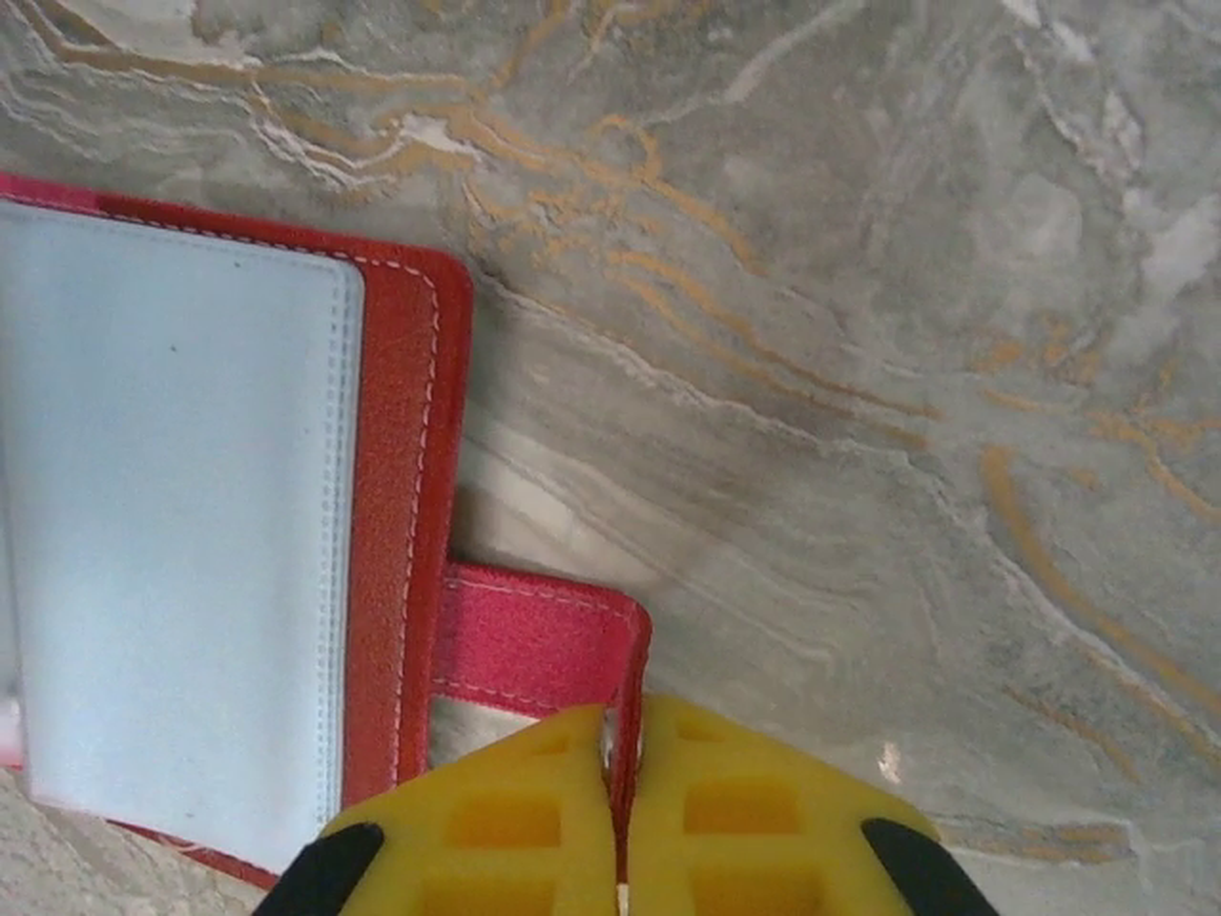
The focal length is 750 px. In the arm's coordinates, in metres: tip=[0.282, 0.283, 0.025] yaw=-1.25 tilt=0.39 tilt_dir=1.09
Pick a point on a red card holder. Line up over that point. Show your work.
Red card holder: at (506, 640)
Spot straight below the gripper: (639, 705)
Gap right in the picture ≈ -0.018 m
Gap up in the picture ≈ 0.009 m
Picture right, in the arm's axes = (cos(yaw), sin(yaw)) = (cos(-1.25), sin(-1.25)) = (0.315, -0.949)
Picture up, in the arm's axes = (-sin(yaw), cos(yaw)) = (0.949, 0.315)
Move = gap right × picture right + gap up × picture up = -0.018 × (0.315, -0.949) + 0.009 × (0.949, 0.315) = (0.003, 0.020) m
Goal = tip + move = (0.282, 0.283) + (0.003, 0.020) = (0.285, 0.303) m
Length of the move = √(0.003² + 0.020²) = 0.02022 m
Lined up before the move (within 0.02 m)? 0.02022 ≥ 0.02, so no
